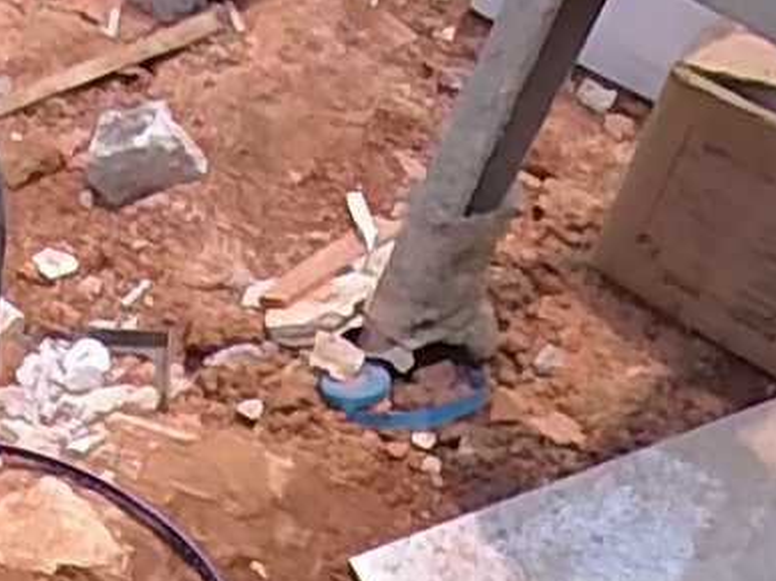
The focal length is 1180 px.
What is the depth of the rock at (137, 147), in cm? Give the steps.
Edge pixels: (84, 180), (194, 141)
Actual size ≈ 11.2 cm
Size in pixels = √((194 - 84)² + (180 - 141)²) = 117 px
Distance from the camera = focal length × actual size / size in pixels = 1180 × 11.2 / 117 = 113.0 cm
